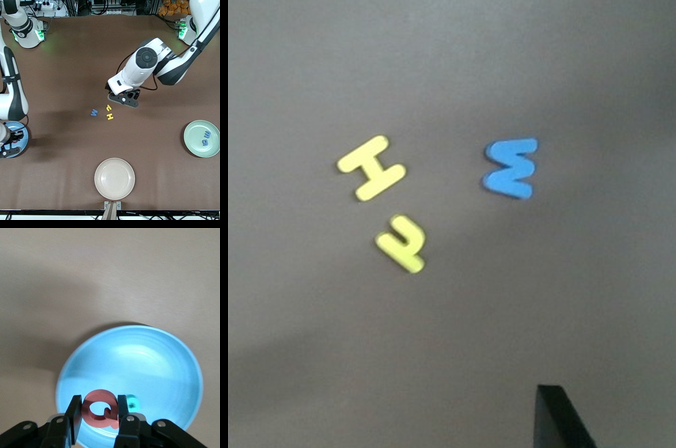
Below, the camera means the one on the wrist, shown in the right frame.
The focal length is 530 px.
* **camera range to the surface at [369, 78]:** 30.8 cm
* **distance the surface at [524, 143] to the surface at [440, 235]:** 8.0 cm
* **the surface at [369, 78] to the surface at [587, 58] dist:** 14.4 cm
